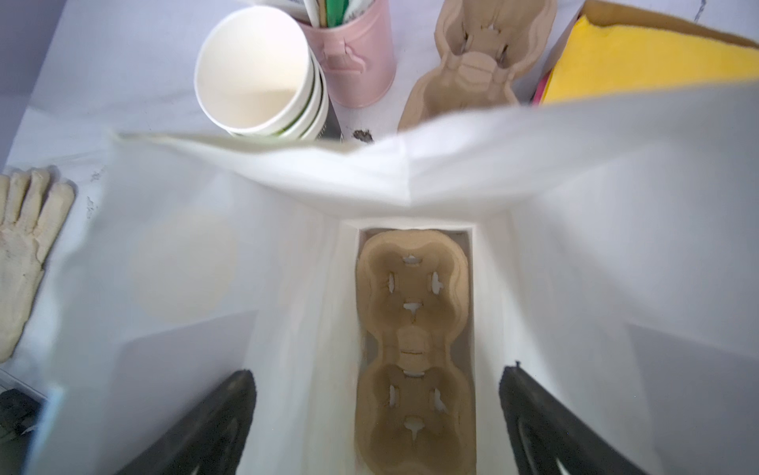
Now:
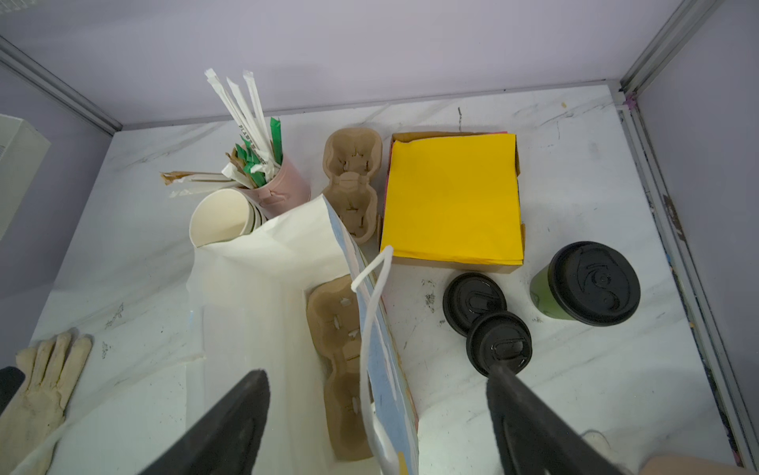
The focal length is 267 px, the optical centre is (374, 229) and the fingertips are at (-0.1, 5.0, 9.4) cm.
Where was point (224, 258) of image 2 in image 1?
[237, 176]
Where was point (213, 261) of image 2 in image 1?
[210, 179]
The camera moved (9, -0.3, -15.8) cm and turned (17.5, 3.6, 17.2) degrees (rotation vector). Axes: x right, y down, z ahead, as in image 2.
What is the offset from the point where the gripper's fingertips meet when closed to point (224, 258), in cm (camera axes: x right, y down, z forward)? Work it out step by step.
In image 1: (237, 176)
Lens distortion: small, but non-square pixels can throw off triangulation
Estimated depth ≈ 23.8 cm
Right of the camera ≈ -13.4 cm
Down from the camera ≈ 2.4 cm
Offset = (right, down, depth) - fingertips = (-13.4, 2.4, 23.8) - (-0.1, 5.0, 9.4) = (-13.3, -2.6, 14.4) cm
Between the fingers? no
